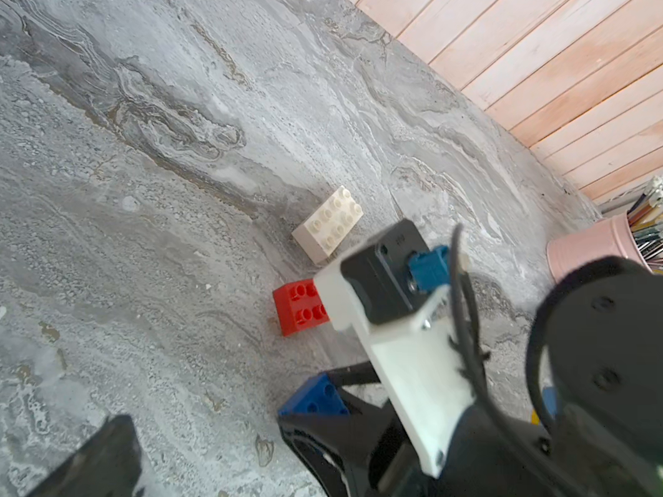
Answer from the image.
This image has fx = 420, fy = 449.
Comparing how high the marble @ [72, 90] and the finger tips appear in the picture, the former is higher.
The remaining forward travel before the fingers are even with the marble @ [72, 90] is 20.9cm.
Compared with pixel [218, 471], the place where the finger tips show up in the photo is higher.
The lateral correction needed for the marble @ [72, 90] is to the left.
